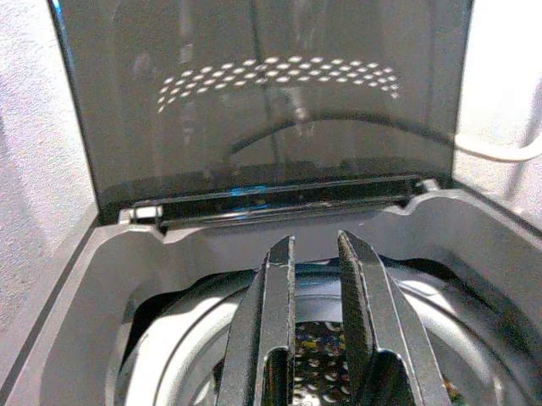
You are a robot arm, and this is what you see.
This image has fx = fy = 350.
Range to the spot at [211, 296]? Use a full sentence.
The spot at [211, 296] has a depth from the camera of 45.4cm.
Quick one: the spot at [62, 293] or the spot at [242, 185], which is farther out from the camera? Use a full sentence.
Of the spot at [242, 185] and the spot at [62, 293], the camera is farther from the spot at [242, 185].
Distance of the spot at [88, 24] from the lens? Use a full sentence.
Relative to the camera, the spot at [88, 24] sits at a depth of 31.7cm.
Tell me if the spot at [67, 150] is farther away than the spot at [254, 187].
Yes.
How far apart are the spot at [62, 293] and the spot at [254, 187] in real space, point to point? Use a full sentence.
Taking depth into account, the spot at [62, 293] and the spot at [254, 187] are 21.4cm apart.
How far is the spot at [62, 171] from where the picture was taken? Use a full sentence.
From the viewpoint of this photo, the spot at [62, 171] is 49.6cm away.
